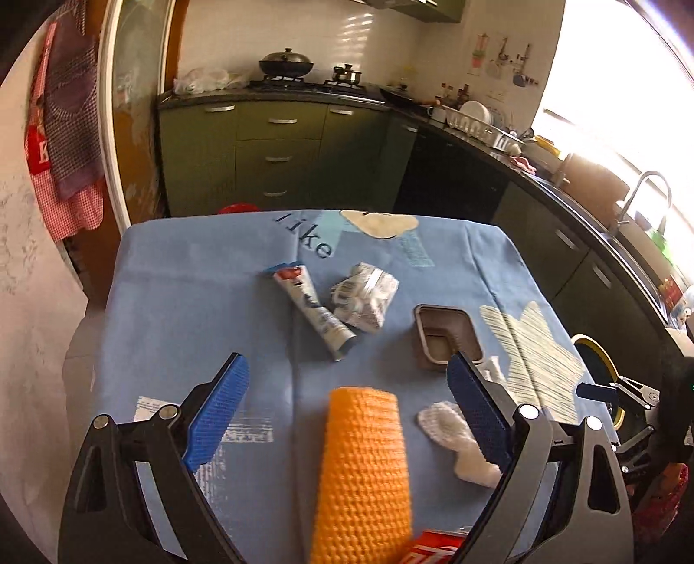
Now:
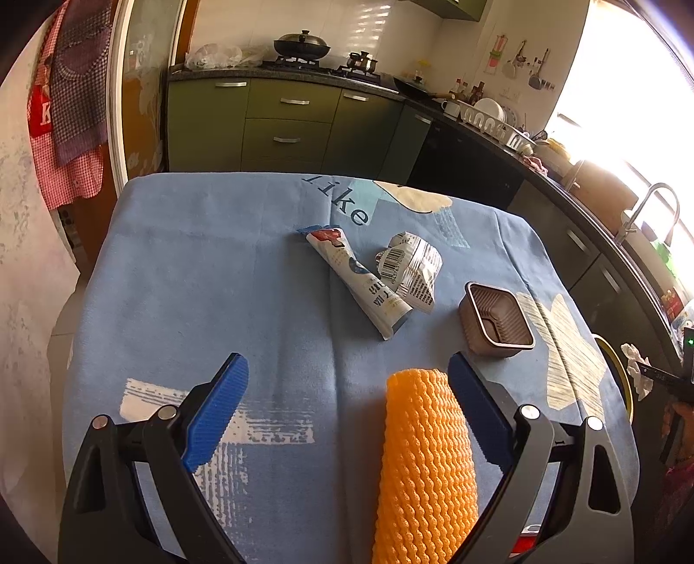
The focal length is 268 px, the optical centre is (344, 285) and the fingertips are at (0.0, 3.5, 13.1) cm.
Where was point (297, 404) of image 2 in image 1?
[261, 412]
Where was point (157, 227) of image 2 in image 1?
[152, 274]
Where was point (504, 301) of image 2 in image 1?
[457, 318]
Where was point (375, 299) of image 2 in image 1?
[323, 329]
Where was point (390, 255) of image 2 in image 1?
[343, 287]
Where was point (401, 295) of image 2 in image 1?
[351, 323]
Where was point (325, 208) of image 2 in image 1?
[293, 245]
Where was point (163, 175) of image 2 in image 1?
[156, 223]
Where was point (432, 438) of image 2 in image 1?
[360, 442]
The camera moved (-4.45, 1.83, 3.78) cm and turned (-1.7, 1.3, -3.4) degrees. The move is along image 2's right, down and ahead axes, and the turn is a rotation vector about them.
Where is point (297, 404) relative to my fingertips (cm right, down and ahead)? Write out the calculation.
In image 1: (261, 412)
Lens distortion: too large to triangulate
Depth by eye ~ 14.1 cm
Right of the camera ~ -2.7 cm
Down from the camera ~ 6.8 cm
From the fingertips = (right, down, depth) - fingertips = (-2.7, 6.8, 14.1) - (0.0, 3.5, 13.1) = (-2.7, 3.3, 1.0) cm
Between the fingers? no
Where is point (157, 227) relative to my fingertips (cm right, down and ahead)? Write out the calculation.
In image 1: (152, 274)
Lens distortion: too large to triangulate
Depth by eye ~ 18.9 cm
Right of the camera ~ -16.5 cm
Down from the camera ~ -5.1 cm
From the fingertips = (right, down, depth) - fingertips = (-16.5, -5.1, 18.9) - (0.0, 3.5, 13.1) = (-16.5, -8.6, 5.8) cm
Between the fingers? no
